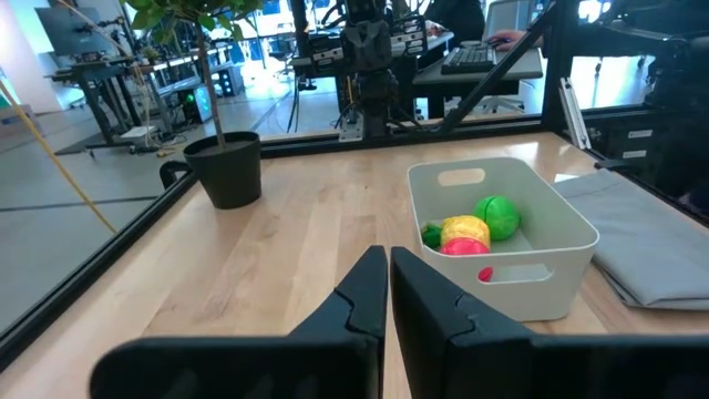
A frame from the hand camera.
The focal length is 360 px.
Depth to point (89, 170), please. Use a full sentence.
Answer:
The distance between the camera and point (89, 170) comes out to 3.68 m.
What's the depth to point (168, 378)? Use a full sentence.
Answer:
Relative to the camera, point (168, 378) sits at a depth of 0.04 m.
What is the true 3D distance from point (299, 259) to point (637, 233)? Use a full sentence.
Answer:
The segment joining point (299, 259) and point (637, 233) has a length of 0.38 m.
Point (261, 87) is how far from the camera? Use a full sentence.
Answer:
Judging by eye, point (261, 87) is 5.58 m from the camera.
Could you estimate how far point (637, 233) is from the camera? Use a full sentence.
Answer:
The range from the camera to point (637, 233) is 0.38 m.
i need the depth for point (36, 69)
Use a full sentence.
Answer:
Looking through the camera, point (36, 69) is about 4.89 m away.
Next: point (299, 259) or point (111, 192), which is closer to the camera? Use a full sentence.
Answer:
In the depth comparison of point (299, 259) and point (111, 192), the closer one is point (299, 259).
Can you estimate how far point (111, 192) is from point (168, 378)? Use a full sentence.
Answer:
The 3D distance between point (168, 378) and point (111, 192) comes to 3.72 m.
